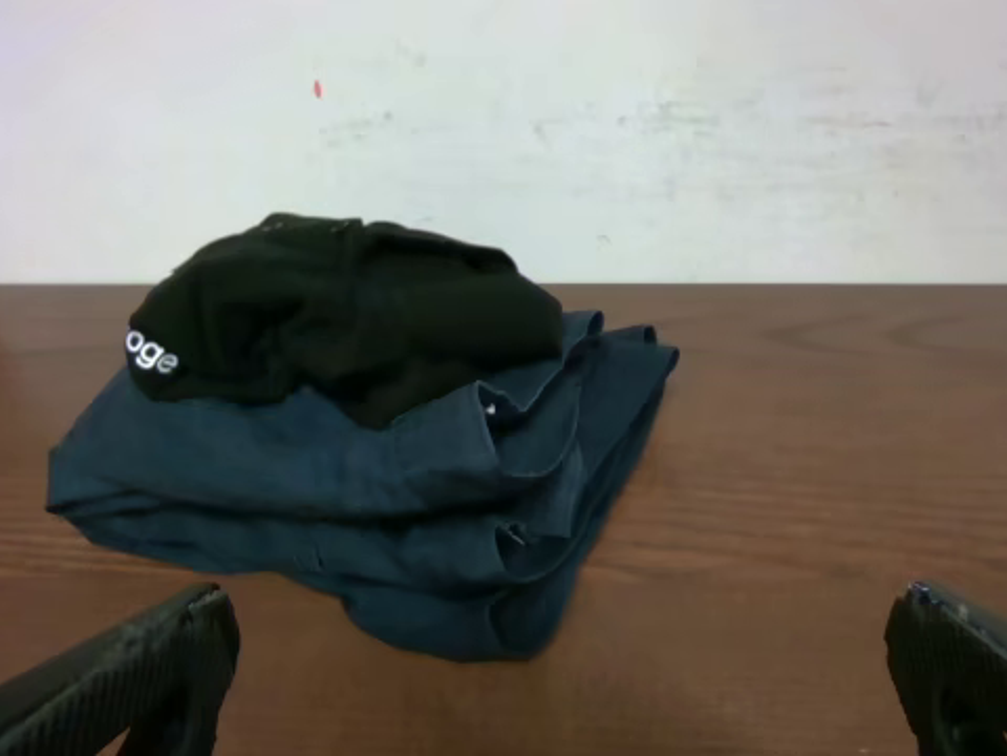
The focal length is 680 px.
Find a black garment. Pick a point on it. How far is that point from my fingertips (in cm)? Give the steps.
Where the fingertips would meet: at (559, 620), depth ~ 9.5 cm
Black garment: at (378, 311), depth ~ 32.0 cm
Ahead = object depth - fingertip depth = 32.0 - 9.5 = 22.5 cm
Right of the fingertips ~ -8.7 cm
Down from the fingertips ~ -6.5 cm
Straight-line distance = sqrt(ahead**2 + right**2 + down**2) = sqrt(22.5**2 + (-8.7)**2 + (-6.5)**2) = 25.0 cm
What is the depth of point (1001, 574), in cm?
32.1
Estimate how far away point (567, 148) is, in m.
0.565
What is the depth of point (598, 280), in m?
0.624
